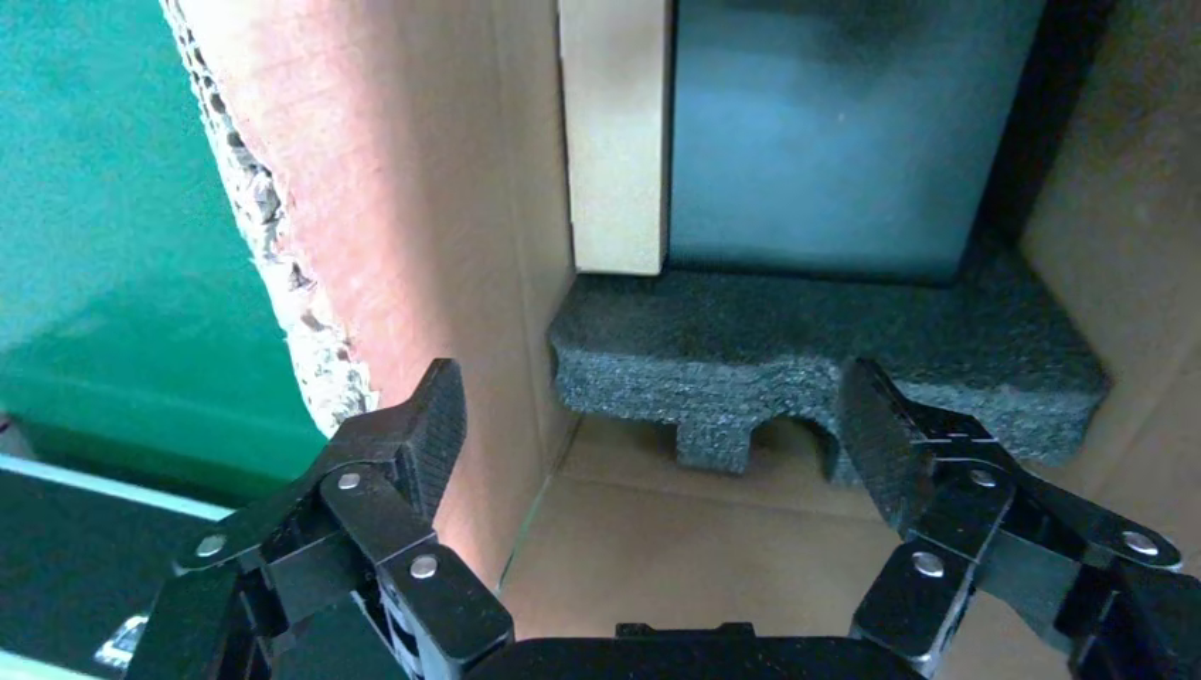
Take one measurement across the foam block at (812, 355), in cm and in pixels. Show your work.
Actual span ≈ 25.6 cm
Endpoints: (554, 361), (1091, 349)
Span in the image = √((1091 - 554)² + (361 - 349)²) = 537 px
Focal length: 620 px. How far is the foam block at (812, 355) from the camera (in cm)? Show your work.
Depth = focal length × actual span / span in the image = 620 × 25.6 / 537 = 29.6 cm
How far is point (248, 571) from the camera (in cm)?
9.4
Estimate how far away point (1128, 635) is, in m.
0.09
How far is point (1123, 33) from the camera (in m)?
0.27
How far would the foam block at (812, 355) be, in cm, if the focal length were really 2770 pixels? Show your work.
Depth = focal length × actual span / span in the image = 2770 × 25.6 / 537 = 132.1 cm
